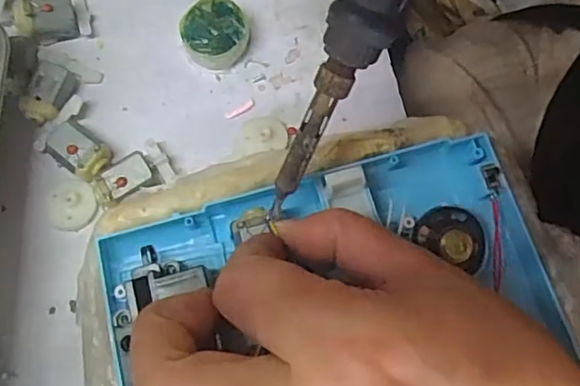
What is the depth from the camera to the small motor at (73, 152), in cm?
27.0
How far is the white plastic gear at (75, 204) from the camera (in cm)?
26.6
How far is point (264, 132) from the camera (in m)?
0.28
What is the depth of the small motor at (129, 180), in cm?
26.6
